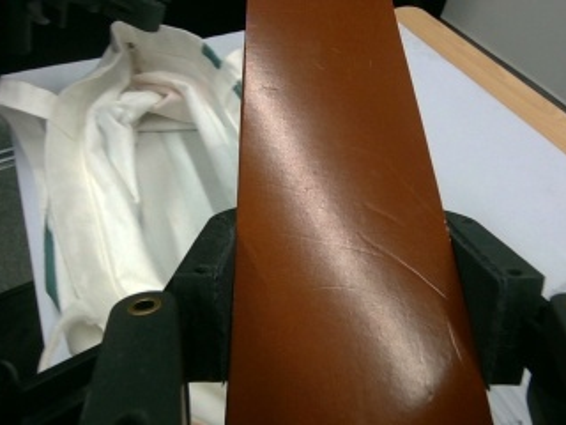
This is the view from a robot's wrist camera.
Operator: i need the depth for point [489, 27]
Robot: The depth is 56.3 in.
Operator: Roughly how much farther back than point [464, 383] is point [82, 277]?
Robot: My estimate is 7.7 in.
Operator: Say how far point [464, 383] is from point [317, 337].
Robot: Approximately 1.1 in.
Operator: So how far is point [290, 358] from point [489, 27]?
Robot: About 68.5 in.
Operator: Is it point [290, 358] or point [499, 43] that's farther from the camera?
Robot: Point [499, 43] is farther.
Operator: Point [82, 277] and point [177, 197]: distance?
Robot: The distance is about 4.0 in.
